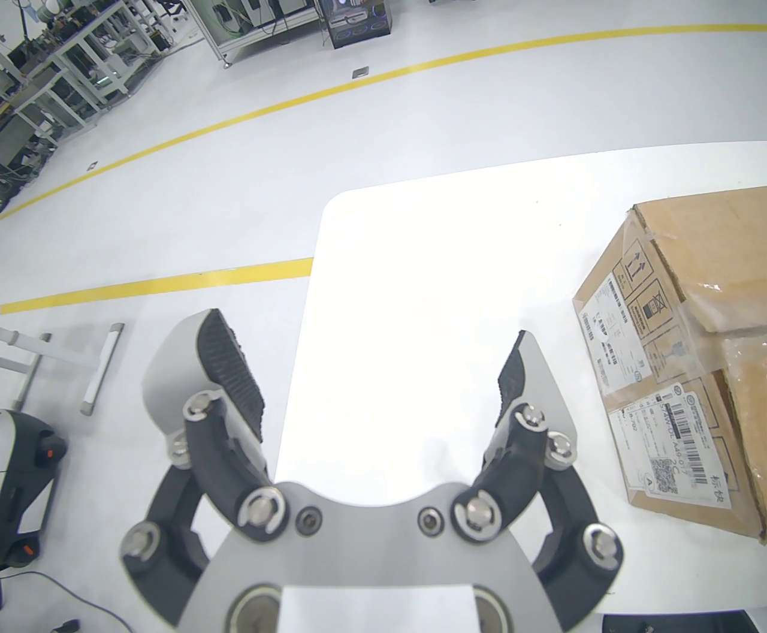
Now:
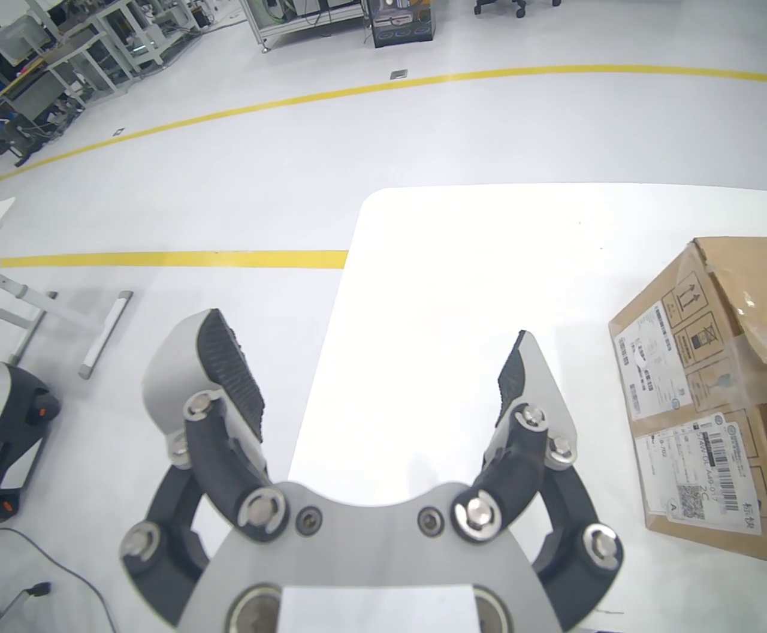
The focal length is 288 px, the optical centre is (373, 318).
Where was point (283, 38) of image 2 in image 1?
[243, 51]
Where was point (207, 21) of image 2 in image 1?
[167, 44]
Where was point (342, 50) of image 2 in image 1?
[302, 56]
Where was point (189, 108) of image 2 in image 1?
[158, 133]
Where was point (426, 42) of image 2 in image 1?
[384, 36]
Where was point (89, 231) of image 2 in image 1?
[75, 268]
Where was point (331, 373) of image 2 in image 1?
[305, 384]
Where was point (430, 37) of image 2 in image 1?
[388, 31]
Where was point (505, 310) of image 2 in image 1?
[469, 299]
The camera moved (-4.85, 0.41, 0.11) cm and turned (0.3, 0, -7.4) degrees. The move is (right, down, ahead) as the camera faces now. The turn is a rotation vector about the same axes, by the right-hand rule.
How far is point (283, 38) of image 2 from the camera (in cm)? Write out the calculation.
Match in image 1: (243, 51)
Lens distortion: too large to triangulate
Depth by eye ≈ 258.7 cm
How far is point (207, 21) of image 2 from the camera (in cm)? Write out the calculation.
Match in image 1: (167, 44)
Lens distortion: too large to triangulate
Depth by eye ≈ 328.0 cm
